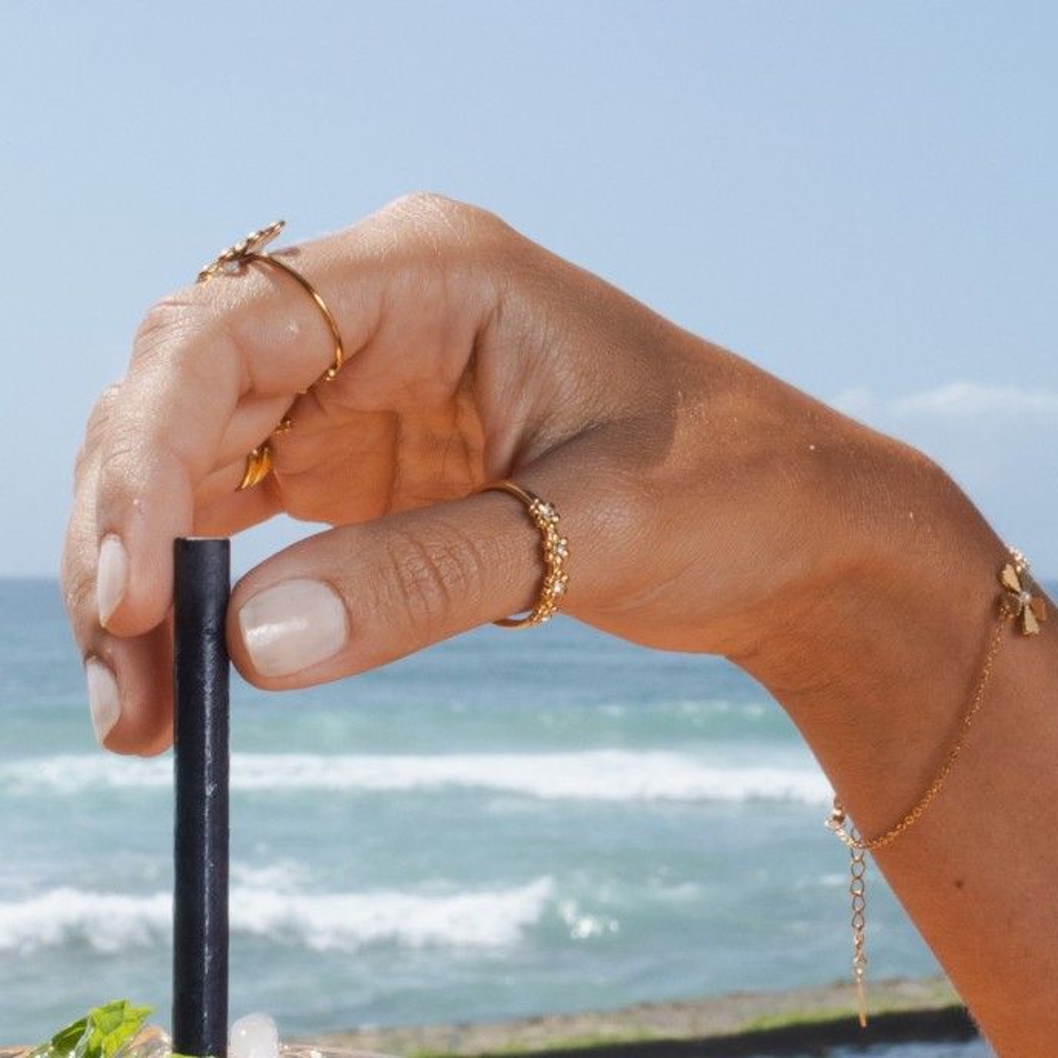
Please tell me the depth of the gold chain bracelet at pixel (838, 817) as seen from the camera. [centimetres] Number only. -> 38.7
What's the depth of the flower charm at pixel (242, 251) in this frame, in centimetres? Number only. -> 32.9
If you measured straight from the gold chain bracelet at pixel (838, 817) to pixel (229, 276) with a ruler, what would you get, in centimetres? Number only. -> 12.6
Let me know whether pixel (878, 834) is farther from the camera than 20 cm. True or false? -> True.
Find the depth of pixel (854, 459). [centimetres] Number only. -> 34.8
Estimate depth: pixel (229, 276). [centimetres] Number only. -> 32.9
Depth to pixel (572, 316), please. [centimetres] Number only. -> 33.4
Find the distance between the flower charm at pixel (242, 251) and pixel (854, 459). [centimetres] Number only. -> 8.5
